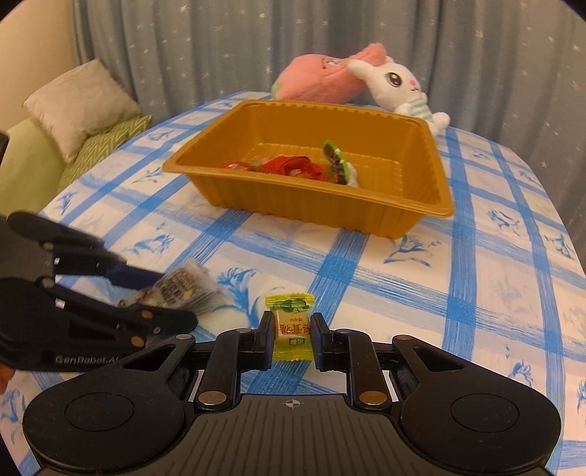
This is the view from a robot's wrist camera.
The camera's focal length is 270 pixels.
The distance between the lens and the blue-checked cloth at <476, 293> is 0.207 m.
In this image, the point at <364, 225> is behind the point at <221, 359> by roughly 0.176 m.
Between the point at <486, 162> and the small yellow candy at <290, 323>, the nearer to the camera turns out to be the small yellow candy at <290, 323>.
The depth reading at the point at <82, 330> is 0.094 m.
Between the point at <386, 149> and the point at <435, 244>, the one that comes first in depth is the point at <435, 244>.
